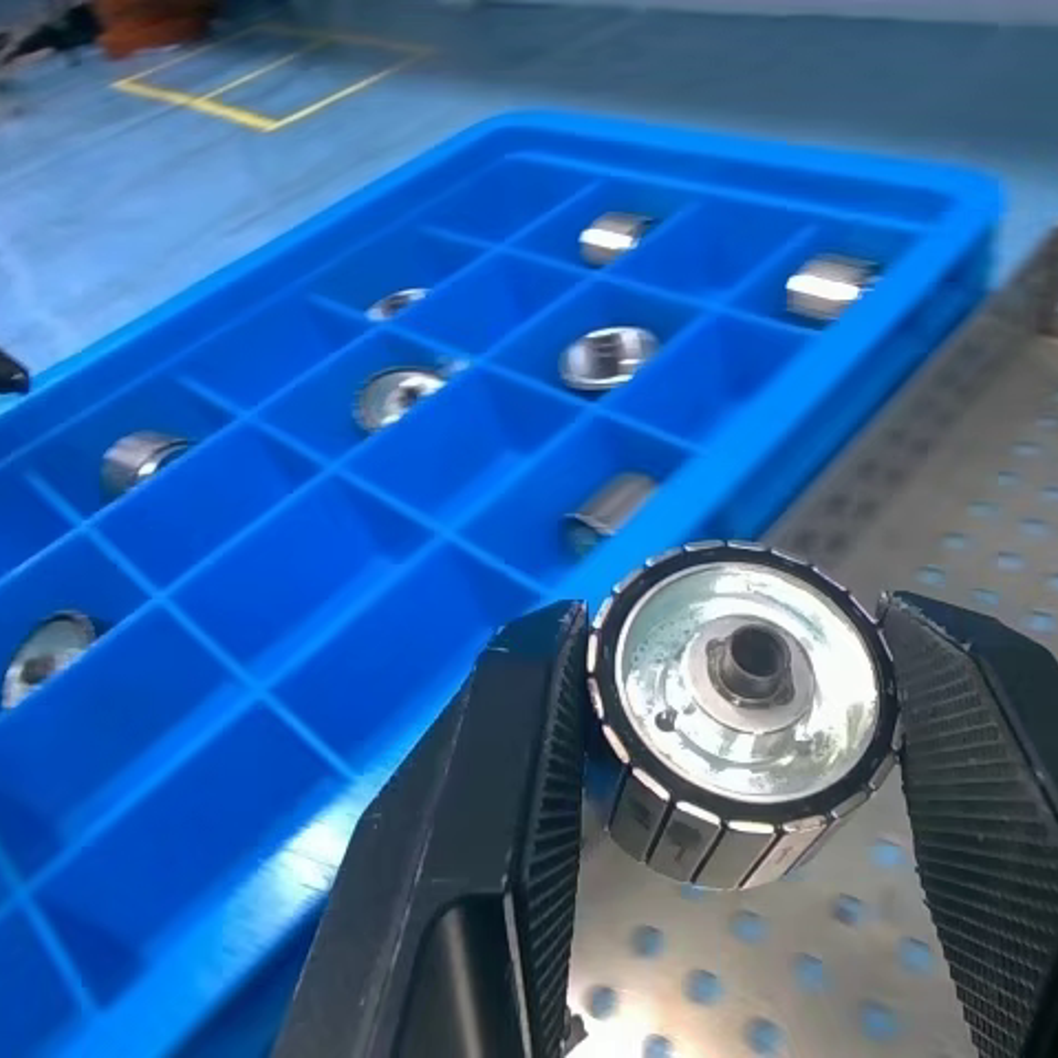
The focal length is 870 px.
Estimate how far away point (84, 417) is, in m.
0.298
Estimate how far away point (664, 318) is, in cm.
30.4
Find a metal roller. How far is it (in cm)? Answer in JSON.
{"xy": [741, 684], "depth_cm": 8.9}
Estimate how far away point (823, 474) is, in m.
0.241
